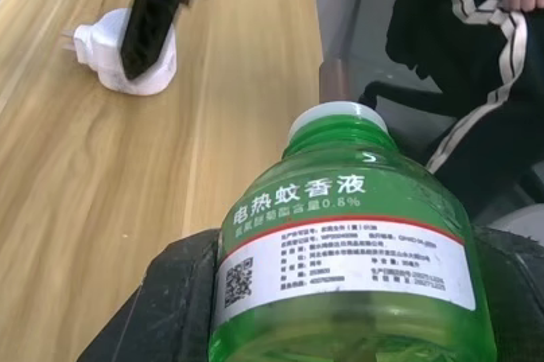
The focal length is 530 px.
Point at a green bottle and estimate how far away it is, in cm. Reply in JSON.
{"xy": [349, 268], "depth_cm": 6.6}
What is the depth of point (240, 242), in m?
0.08
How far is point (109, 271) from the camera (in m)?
0.29
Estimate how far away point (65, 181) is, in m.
0.33
